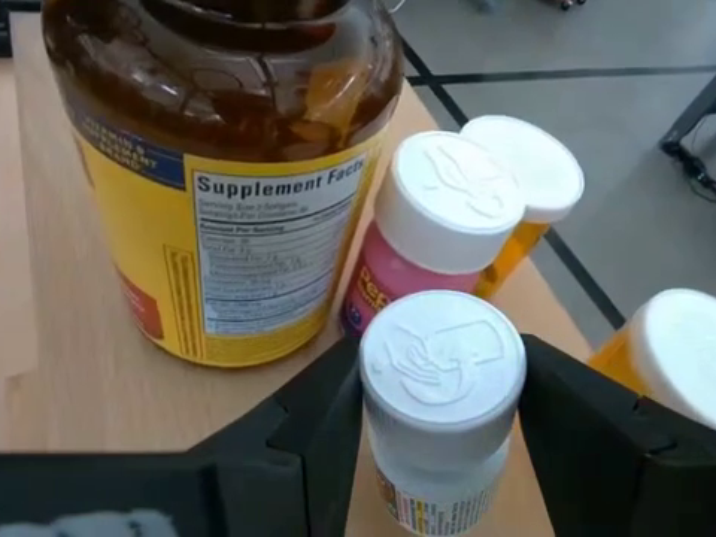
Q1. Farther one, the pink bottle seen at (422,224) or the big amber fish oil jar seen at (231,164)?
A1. the pink bottle

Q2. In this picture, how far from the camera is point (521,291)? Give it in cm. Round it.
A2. 21 centimetres

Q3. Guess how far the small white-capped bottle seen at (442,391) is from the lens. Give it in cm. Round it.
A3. 8 centimetres

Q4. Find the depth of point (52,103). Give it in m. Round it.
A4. 0.22 metres

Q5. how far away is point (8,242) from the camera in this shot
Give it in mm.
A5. 334 millimetres

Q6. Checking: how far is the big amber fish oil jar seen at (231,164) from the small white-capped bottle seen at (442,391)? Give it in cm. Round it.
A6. 6 centimetres

